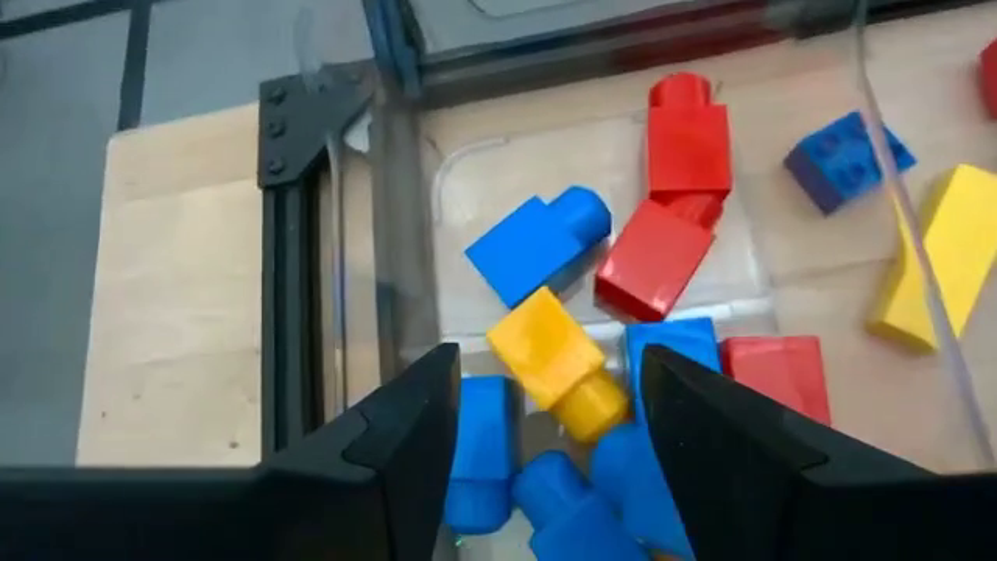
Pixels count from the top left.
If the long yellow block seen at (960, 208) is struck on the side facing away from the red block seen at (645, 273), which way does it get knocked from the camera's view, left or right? left
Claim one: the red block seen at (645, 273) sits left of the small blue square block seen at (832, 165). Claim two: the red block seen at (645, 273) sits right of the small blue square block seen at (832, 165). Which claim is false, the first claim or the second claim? the second claim
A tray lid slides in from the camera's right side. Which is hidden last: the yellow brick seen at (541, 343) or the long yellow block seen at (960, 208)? the yellow brick
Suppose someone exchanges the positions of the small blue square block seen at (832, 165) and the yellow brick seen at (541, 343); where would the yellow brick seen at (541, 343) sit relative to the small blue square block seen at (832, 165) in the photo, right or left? right
